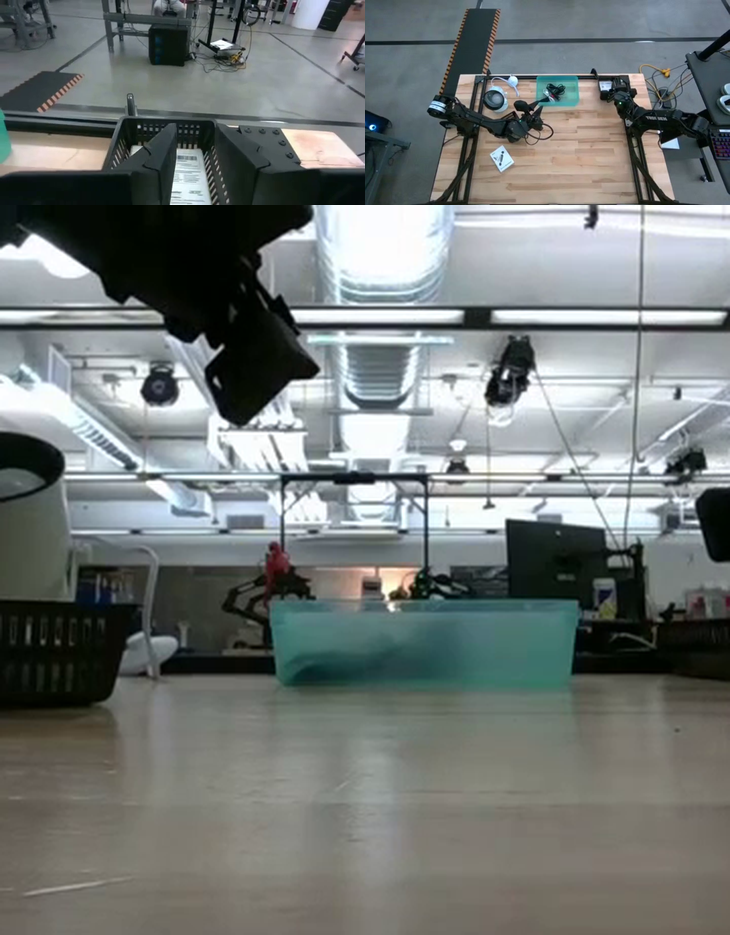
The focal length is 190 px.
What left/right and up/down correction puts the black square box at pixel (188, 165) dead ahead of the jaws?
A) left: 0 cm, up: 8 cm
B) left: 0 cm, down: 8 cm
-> B) left: 0 cm, down: 8 cm
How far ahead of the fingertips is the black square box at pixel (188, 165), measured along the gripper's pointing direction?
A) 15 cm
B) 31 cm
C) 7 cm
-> C) 7 cm
